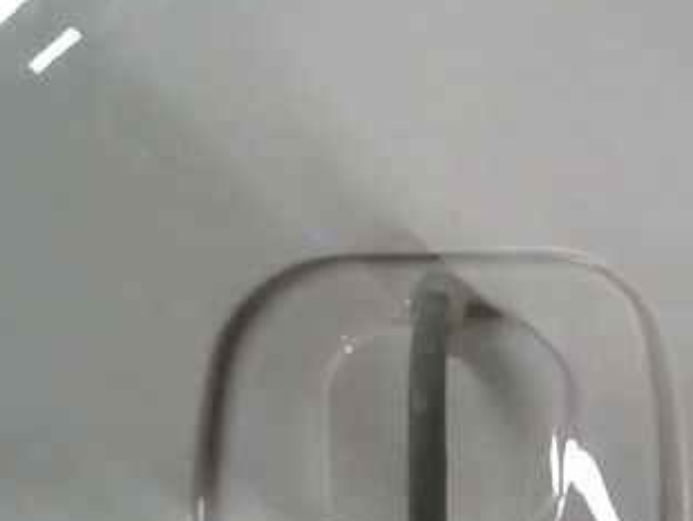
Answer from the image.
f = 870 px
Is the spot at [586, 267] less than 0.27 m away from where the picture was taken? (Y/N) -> Y
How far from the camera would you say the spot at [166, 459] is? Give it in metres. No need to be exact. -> 0.18 m
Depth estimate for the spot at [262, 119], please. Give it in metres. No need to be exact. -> 0.17 m
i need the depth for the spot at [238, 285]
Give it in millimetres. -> 174 mm
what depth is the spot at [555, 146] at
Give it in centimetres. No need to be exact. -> 17 cm
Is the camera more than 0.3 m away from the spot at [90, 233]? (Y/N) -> N
